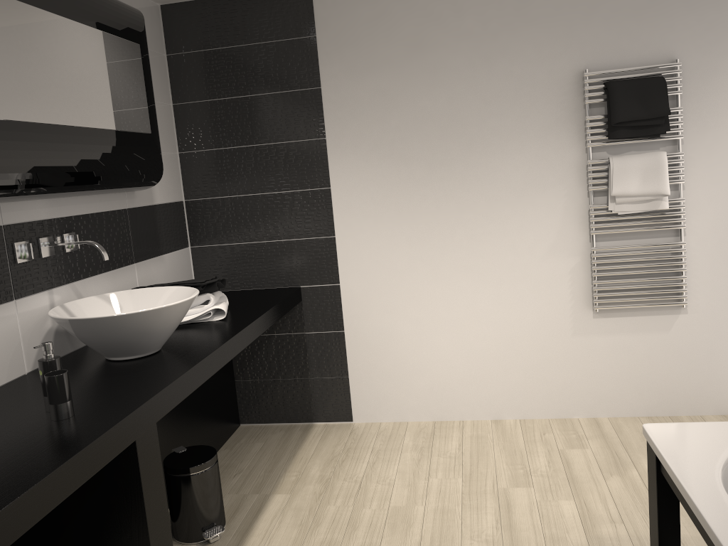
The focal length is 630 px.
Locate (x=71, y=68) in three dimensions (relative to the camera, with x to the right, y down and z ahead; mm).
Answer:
(-1075, -675, 2316)

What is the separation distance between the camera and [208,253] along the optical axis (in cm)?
376

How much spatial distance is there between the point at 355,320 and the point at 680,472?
228cm

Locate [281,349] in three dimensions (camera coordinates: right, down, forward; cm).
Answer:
(-49, 58, 377)

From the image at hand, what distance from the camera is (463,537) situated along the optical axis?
2.52m

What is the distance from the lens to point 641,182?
323cm

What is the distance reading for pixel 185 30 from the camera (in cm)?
360

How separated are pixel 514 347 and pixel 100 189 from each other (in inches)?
90.5

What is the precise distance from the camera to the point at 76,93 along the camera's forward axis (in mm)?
2335

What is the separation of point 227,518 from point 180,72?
2.41m

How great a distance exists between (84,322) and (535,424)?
2438mm

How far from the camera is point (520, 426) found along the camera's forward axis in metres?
3.50

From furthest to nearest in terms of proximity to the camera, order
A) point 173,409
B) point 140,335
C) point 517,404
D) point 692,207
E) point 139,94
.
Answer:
point 517,404
point 692,207
point 173,409
point 139,94
point 140,335

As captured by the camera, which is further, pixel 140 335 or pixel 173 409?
pixel 173 409

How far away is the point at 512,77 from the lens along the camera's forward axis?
335 centimetres

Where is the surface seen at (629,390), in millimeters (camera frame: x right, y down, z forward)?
(1468, 765, 3484)

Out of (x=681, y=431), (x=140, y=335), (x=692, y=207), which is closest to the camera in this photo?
(x=681, y=431)

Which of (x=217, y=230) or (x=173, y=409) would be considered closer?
(x=173, y=409)

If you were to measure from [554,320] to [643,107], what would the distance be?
121 cm

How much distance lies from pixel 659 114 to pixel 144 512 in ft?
9.41

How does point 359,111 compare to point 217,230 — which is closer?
point 359,111

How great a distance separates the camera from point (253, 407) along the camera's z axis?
385 centimetres

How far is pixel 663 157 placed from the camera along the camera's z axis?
10.5 ft
